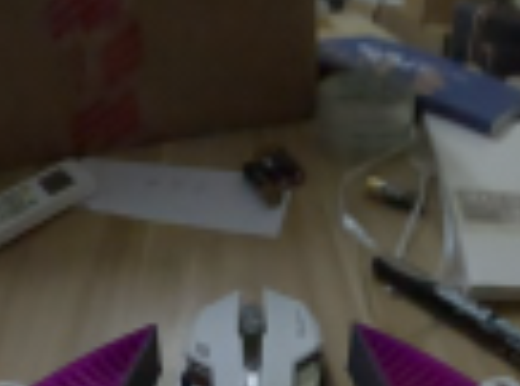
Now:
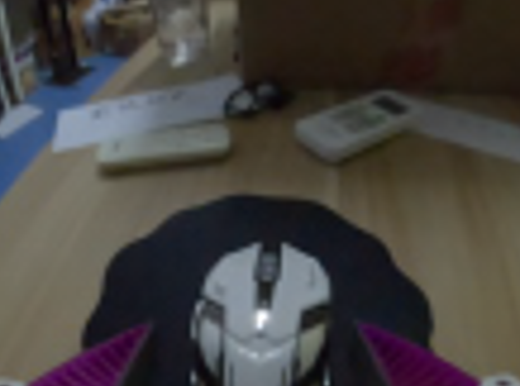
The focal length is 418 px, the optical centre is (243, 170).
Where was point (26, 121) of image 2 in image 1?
out of view
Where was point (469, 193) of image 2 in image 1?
[97, 286]
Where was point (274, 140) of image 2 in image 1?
out of view
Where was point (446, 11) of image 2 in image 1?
[124, 52]
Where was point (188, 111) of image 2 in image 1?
out of view
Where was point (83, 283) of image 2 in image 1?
out of view
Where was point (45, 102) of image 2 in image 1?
out of view
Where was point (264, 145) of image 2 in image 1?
out of view
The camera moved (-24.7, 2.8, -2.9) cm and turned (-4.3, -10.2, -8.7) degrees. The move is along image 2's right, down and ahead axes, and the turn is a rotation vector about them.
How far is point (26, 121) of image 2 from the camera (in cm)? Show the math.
Same point in image 1: out of view, so can't triangulate
Depth ≈ 196.2 cm
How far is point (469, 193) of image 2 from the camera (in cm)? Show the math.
Same point in image 1: (97, 286)
Lens distortion: too large to triangulate
Depth ≈ 31.1 cm
